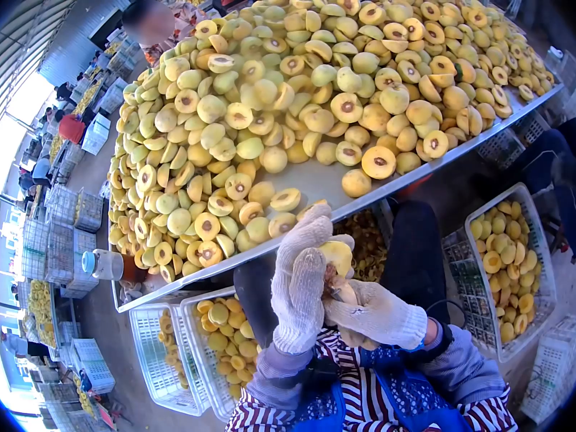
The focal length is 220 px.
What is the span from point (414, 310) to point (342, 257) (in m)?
0.11

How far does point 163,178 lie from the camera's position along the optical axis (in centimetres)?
52.2

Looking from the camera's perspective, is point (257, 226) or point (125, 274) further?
point (125, 274)

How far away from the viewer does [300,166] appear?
569 mm

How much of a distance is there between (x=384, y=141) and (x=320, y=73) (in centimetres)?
22.1

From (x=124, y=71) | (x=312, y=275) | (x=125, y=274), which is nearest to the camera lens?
(x=312, y=275)

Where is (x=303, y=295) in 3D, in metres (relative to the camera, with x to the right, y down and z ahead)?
(0.015, 0.074, 0.198)

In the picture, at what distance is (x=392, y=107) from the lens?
1.355 ft

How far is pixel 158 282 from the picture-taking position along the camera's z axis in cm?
63.2

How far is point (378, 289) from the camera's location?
0.22m

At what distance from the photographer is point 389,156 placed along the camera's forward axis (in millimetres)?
446

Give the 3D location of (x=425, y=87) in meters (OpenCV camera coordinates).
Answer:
(0.323, -0.299, 0.380)

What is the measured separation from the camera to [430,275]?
0.37 meters

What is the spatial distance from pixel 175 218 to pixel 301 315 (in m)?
0.44

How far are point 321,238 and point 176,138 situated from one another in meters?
0.49

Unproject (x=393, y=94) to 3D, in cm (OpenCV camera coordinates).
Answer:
(22.7, -26.0, 38.5)

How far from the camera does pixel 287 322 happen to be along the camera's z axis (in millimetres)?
215

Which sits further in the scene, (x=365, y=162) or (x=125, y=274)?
(x=125, y=274)

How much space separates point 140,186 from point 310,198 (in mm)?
470

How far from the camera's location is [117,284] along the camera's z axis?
0.64 metres

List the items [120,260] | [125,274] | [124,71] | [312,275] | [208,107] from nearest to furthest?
[312,275]
[208,107]
[120,260]
[125,274]
[124,71]

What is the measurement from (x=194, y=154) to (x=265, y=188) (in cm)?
21.2

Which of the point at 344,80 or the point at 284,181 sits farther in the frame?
the point at 284,181
